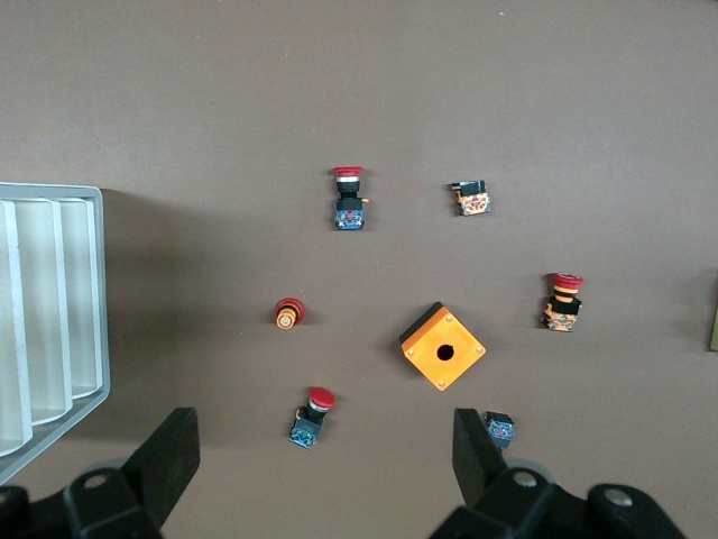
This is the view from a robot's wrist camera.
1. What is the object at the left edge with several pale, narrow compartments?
It is a plastic tray or bin divided into compartments.
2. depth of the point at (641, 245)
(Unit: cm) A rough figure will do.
59 cm
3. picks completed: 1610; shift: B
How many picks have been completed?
1610 picks
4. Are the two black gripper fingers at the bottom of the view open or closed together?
Open, apart
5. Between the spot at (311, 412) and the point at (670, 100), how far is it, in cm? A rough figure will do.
62 cm
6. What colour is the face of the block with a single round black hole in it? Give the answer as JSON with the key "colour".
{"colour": "yellow-orange"}
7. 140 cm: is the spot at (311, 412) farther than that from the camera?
no
